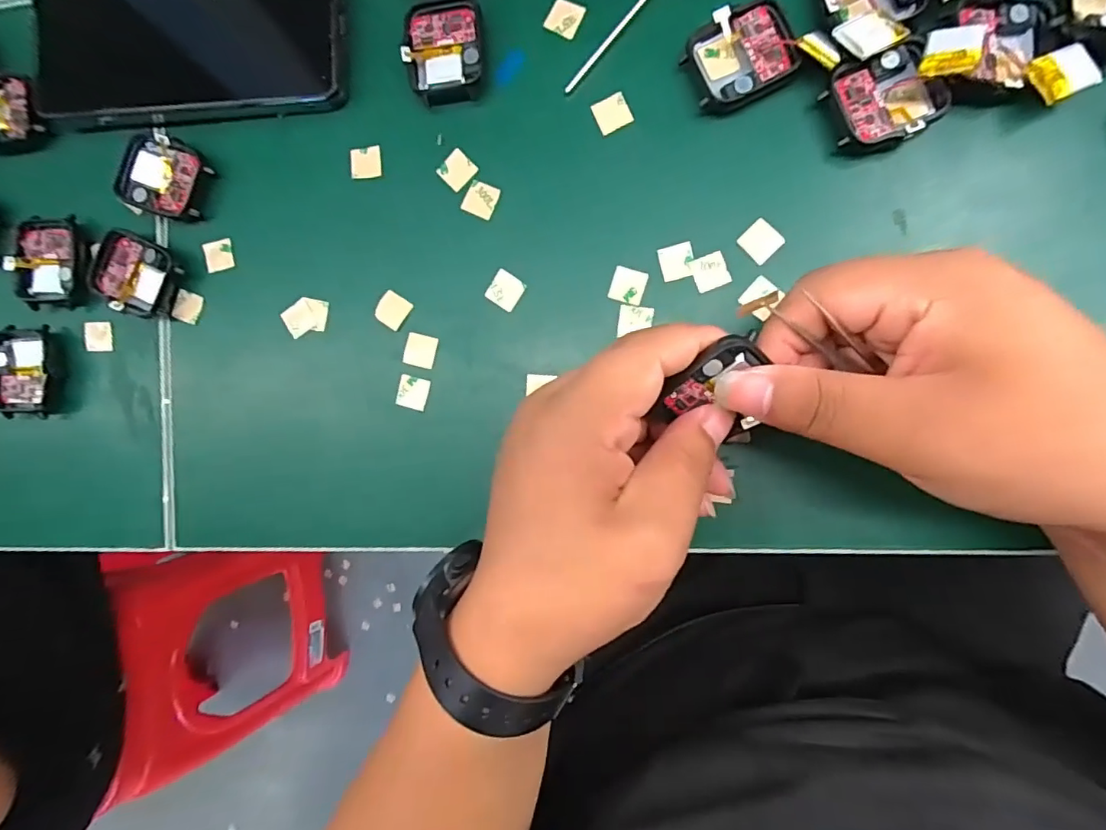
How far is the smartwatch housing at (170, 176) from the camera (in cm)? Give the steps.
Endpoints: (126, 148), (215, 174)
Physical span ≈ 4.7 cm
Span in pixels = √((215 - 126)² + (174 - 148)²) = 93 px
Focal length ≈ 530 px
Distance from the camera = focal length × physical span / span in pixels = 530 × 4.7 / 93 = 26.8 cm
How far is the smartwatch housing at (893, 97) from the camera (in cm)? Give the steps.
Endpoints: (835, 132), (948, 88)
Physical span ≈ 5.2 cm
Span in pixels = √((948 - 835)² + (132 - 88)²) = 121 px
Distance from the camera = focal length × physical span / span in pixels = 530 × 5.2 / 121 = 22.8 cm
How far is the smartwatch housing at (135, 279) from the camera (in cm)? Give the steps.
Endpoints: (92, 260), (178, 292)
Physical span ≈ 4.7 cm
Span in pixels = √((178 - 92)² + (292 - 260)²) = 92 px
Distance from the camera = focal length × physical span / span in pixels = 530 × 4.7 / 92 = 27.1 cm
